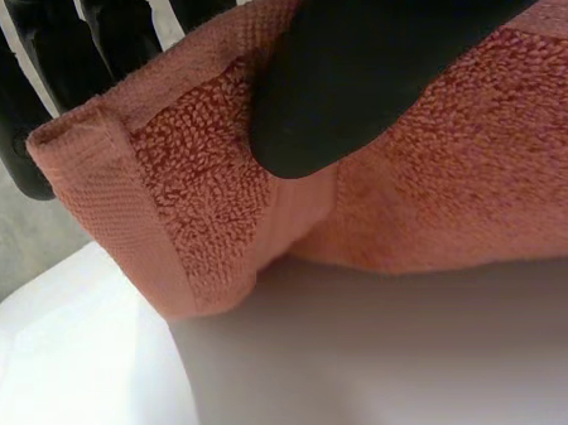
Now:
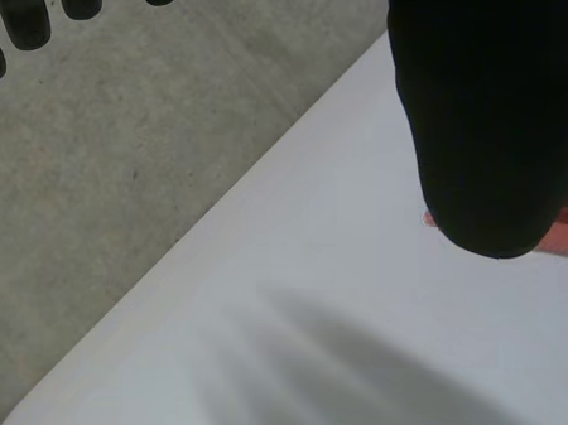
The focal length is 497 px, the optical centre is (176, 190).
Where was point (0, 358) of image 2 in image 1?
[10, 245]
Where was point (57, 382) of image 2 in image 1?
[58, 276]
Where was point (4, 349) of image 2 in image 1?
[15, 238]
